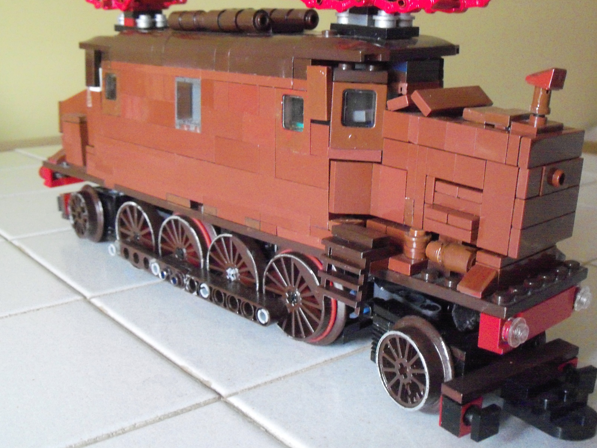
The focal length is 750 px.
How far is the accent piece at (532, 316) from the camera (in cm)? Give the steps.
Endpoints: (478, 337), (573, 309)
Physical size: about 2.9 cm
Size in pixels = sqrt((573 - 478)^2 + (337 - 309)^2) = 99 px
Depth = focal length * physical size / size in pixels = 750 * 2.9 / 99 = 22.0 cm
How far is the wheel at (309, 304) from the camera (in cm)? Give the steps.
Endpoints: (275, 255), (330, 343)
Physical size: about 3.5 cm
Size in pixels = sqrt((330 - 275)^2 + (343 - 255)^2) = 104 px
Depth = focal length * physical size / size in pixels = 750 * 3.5 / 104 = 25.2 cm
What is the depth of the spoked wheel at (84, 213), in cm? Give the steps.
Endpoints: (85, 185), (91, 241)
Physical size: about 2.8 cm
Size in pixels = sqrt((91 - 85)^2 + (241 - 185)^2) = 56 px
Depth = focal length * physical size / size in pixels = 750 * 2.8 / 56 = 37.5 cm
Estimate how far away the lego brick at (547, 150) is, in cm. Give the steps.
Endpoints: (519, 153), (583, 141)
Physical size: about 1.8 cm
Size in pixels = sqrt((583 - 519)^2 + (153 - 141)^2) = 65 px
Depth = focal length * physical size / size in pixels = 750 * 1.8 / 65 = 20.8 cm
